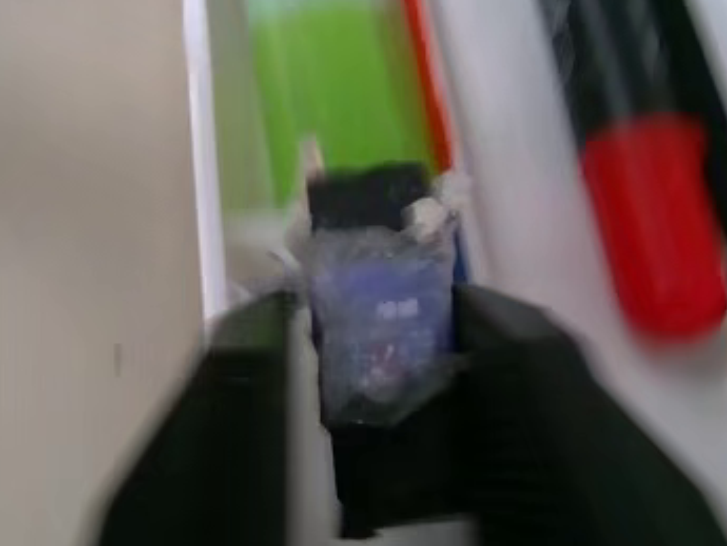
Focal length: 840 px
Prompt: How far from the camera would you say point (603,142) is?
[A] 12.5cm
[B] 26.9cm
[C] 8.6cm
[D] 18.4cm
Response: [A]

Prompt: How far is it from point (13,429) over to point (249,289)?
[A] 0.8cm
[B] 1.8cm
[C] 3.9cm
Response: [C]

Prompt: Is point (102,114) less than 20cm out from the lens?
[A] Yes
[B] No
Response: [A]

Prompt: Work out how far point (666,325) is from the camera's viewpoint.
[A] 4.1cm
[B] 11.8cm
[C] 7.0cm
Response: [B]

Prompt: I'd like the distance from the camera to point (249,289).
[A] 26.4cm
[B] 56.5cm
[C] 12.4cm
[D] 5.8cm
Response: [C]

